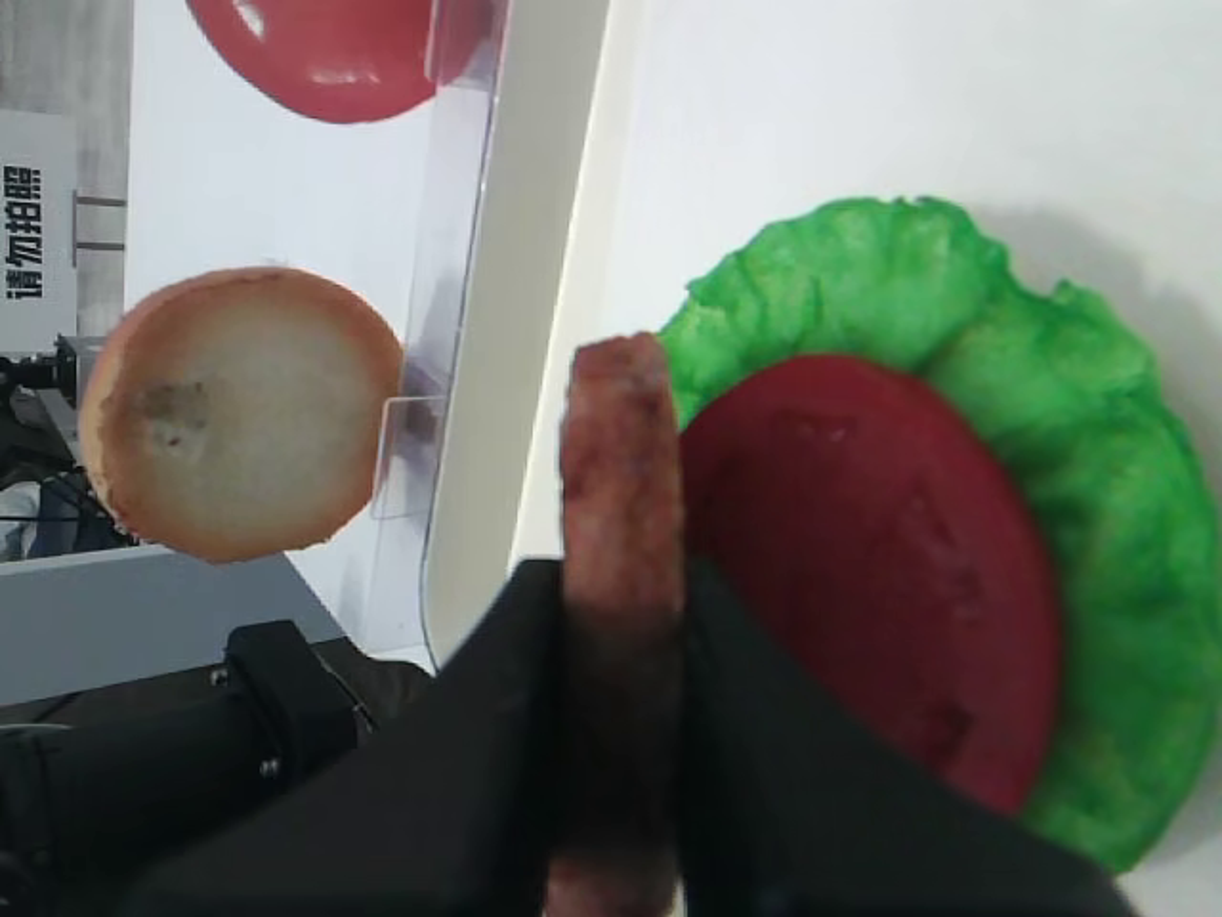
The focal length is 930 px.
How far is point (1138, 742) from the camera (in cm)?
12.5
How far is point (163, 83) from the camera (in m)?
0.557
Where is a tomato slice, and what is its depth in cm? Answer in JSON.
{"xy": [850, 507], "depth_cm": 14.8}
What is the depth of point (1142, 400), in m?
0.121
